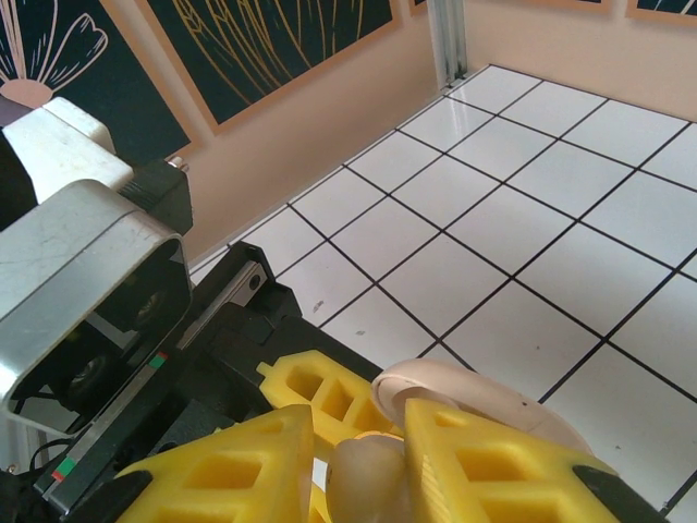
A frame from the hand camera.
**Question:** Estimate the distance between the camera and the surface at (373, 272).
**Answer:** 0.486 metres

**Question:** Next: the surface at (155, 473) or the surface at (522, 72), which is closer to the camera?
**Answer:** The surface at (155, 473)

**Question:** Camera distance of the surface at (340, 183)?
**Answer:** 0.603 metres

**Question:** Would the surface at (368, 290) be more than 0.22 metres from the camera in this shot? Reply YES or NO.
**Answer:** YES

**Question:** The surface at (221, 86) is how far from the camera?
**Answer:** 0.551 metres

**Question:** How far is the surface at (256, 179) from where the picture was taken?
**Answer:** 0.645 metres

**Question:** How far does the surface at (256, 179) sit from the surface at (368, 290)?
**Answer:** 0.283 metres

